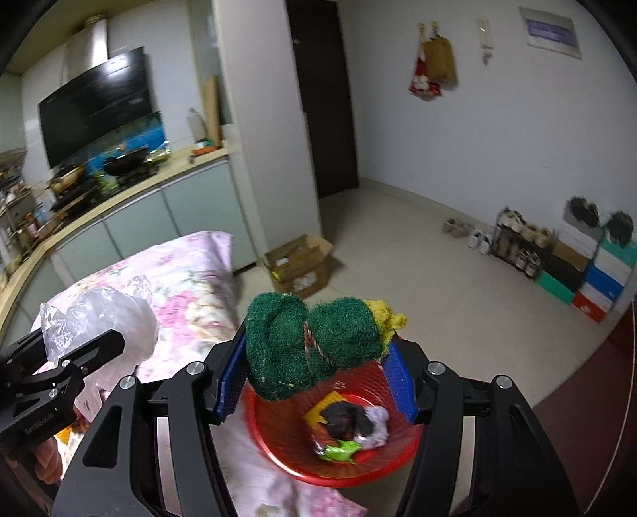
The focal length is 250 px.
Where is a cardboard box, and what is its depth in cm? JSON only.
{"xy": [297, 266], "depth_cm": 115.8}
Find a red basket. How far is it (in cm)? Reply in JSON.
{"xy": [277, 426], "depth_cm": 25.6}
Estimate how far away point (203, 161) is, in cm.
106.4
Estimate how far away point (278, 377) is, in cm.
8.7
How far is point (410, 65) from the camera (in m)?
1.298
